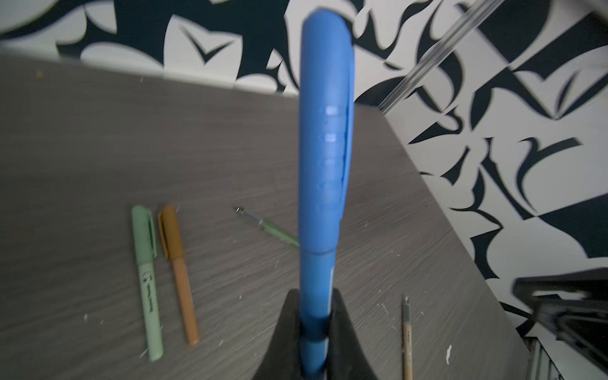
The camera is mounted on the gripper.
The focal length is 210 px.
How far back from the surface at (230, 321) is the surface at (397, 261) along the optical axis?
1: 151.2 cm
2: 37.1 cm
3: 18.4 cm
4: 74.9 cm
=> 3
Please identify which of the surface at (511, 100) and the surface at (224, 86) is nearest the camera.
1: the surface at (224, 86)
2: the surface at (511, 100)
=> 1
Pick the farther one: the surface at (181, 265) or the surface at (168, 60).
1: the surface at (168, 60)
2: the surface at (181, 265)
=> 1
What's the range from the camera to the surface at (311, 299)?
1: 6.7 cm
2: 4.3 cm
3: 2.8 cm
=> 1
